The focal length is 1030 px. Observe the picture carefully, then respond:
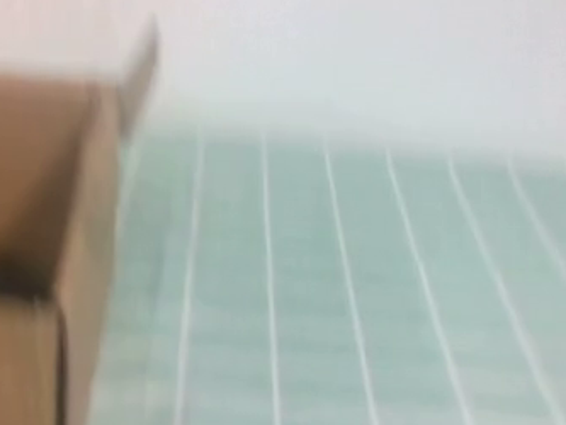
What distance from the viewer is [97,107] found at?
49.6 centimetres

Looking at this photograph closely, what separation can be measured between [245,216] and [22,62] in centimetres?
21.1

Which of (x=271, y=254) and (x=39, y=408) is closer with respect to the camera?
(x=39, y=408)

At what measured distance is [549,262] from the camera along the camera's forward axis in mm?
645

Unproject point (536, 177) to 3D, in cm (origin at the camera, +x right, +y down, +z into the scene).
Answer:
(18.5, -2.5, 76.0)

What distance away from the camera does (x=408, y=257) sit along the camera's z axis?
0.64 m

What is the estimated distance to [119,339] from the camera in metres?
0.53

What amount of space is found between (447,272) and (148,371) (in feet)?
0.68

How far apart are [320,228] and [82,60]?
0.22 metres

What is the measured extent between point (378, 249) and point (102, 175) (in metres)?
0.22

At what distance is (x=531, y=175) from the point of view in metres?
0.76

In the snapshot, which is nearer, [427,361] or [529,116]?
[427,361]

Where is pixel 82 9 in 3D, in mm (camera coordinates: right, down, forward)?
(-139, -141, 730)

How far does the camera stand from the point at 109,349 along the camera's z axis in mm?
520

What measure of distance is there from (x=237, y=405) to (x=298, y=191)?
244 mm

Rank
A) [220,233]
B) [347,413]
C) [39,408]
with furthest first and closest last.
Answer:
[220,233] → [347,413] → [39,408]

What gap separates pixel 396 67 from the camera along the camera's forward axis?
75.6 cm

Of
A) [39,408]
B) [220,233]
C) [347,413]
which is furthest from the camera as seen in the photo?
[220,233]

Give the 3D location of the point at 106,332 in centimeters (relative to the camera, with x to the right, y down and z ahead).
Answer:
(-9.2, 6.2, 53.3)

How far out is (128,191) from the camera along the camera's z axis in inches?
26.88

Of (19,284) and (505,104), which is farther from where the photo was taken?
(505,104)

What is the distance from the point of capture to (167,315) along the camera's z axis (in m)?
0.55

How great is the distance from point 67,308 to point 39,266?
8.43 inches
